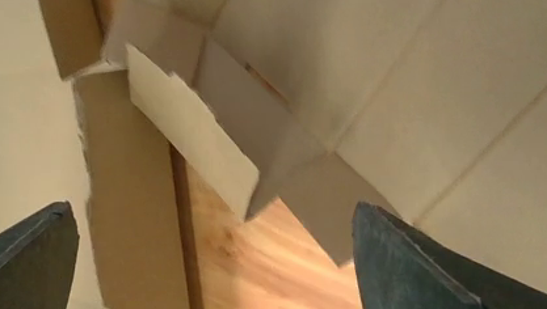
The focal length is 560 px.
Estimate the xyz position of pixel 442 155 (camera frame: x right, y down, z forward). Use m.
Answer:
(0.069, 0.000, 0.241)

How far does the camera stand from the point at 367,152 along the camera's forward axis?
260mm

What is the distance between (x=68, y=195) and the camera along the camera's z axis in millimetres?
405

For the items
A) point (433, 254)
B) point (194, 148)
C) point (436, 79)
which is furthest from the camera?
point (194, 148)

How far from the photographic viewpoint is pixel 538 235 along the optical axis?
0.742 feet

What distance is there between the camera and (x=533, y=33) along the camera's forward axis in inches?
8.35

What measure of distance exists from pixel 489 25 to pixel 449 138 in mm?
47

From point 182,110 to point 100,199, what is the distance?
0.067 meters

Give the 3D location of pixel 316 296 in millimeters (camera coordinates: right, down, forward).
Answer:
(21, 73, 293)

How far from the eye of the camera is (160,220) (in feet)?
1.020

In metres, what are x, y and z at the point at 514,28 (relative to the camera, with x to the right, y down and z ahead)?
(0.087, -0.046, 0.215)

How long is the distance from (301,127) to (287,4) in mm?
59

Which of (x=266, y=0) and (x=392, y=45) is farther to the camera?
(x=266, y=0)

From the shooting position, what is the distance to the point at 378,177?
0.851 ft

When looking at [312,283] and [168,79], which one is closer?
[168,79]

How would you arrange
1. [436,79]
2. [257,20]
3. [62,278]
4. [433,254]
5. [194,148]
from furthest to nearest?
[257,20]
[194,148]
[436,79]
[62,278]
[433,254]

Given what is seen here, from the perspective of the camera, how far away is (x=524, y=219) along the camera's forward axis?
0.747ft

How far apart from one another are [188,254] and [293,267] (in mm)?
77

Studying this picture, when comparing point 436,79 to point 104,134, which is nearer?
point 436,79

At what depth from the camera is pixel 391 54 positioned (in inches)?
9.58

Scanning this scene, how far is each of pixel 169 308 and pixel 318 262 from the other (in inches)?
3.79

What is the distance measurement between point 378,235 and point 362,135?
13.6 centimetres

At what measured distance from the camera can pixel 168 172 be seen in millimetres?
310
